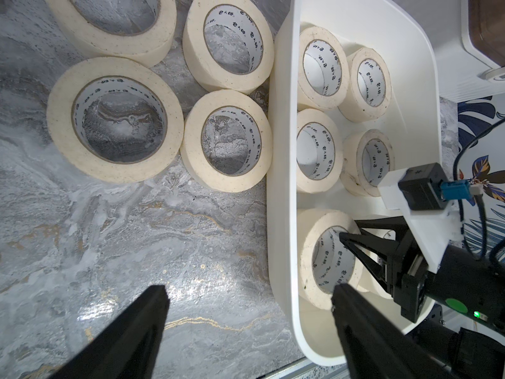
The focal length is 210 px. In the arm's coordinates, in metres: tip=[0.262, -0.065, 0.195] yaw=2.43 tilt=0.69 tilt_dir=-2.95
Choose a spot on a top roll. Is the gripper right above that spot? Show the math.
Top roll: at (306, 249)
Spot straight below the gripper: (181, 230)
Error right in the picture ≈ 0.139 m
Error up in the picture ≈ -0.024 m
Picture right, in the arm's axes = (cos(yaw), sin(yaw)) = (cos(2.43), sin(2.43)) = (-0.757, 0.653)
Picture up, in the arm's axes = (-sin(yaw), cos(yaw)) = (-0.653, -0.757)
Move = error right × picture right + error up × picture up = 0.139 × (-0.757, 0.653) + (-0.024) × (-0.653, -0.757) = (-0.090, 0.109) m
Target = tip + move = (0.262, -0.065) + (-0.090, 0.109) = (0.172, 0.044) m
Distance to move = √((-0.090)² + 0.109²) = 0.141 m
Lined up (within 0.02 m)? 0.141 ≥ 0.02, so no
